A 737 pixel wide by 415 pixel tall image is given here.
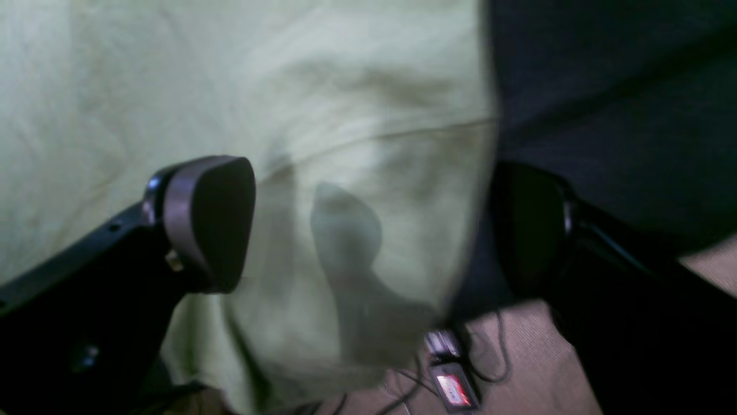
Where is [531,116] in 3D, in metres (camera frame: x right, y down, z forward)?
(0.056, -0.032, 0.110)

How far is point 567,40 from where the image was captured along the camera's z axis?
0.101 metres

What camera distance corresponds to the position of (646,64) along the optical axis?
94mm

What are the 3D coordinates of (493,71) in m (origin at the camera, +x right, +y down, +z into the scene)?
(0.044, -0.049, 0.113)

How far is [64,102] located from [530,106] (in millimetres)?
317

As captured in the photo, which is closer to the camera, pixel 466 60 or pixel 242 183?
pixel 242 183

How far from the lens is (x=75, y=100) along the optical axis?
22.8cm

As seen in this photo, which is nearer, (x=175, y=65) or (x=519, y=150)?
(x=519, y=150)

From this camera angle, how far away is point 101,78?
210mm

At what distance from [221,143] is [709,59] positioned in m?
0.199

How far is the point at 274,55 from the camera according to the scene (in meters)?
0.149

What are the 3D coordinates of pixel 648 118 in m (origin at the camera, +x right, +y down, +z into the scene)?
(0.087, -0.028, 0.097)

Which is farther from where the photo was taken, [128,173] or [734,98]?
[128,173]

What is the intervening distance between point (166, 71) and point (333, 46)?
0.375ft

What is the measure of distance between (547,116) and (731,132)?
49 mm

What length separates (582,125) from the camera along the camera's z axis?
105 millimetres

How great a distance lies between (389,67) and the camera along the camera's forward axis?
0.411 ft

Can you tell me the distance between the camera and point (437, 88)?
0.120 meters

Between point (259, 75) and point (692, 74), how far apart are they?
0.163 m

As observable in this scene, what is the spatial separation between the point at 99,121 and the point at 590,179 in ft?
0.846

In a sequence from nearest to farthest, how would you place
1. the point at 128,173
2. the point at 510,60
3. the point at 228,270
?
the point at 228,270
the point at 510,60
the point at 128,173

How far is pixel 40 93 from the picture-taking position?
0.822 feet

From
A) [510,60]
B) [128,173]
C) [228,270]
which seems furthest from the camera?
[128,173]
